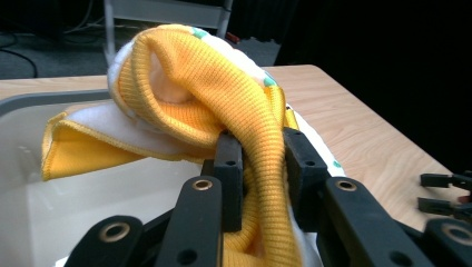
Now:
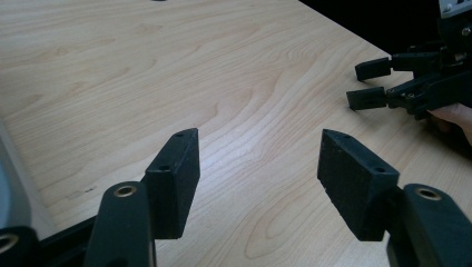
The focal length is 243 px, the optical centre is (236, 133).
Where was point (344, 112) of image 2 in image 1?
[415, 212]
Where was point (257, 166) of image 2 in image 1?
hidden
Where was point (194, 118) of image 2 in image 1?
hidden
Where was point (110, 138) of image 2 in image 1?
hidden
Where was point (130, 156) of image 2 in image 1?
hidden
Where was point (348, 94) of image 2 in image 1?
[419, 199]
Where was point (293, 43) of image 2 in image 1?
[368, 145]
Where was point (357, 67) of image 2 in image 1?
[422, 176]
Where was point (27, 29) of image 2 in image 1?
hidden
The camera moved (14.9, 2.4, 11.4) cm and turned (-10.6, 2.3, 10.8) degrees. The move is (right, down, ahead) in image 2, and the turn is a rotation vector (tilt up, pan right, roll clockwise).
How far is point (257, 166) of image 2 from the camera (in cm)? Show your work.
Same point in image 1: hidden, so can't triangulate
Depth by eye ≈ 21.7 cm
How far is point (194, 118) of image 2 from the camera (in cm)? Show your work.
Same point in image 1: hidden, so can't triangulate
Depth by eye ≈ 23.8 cm
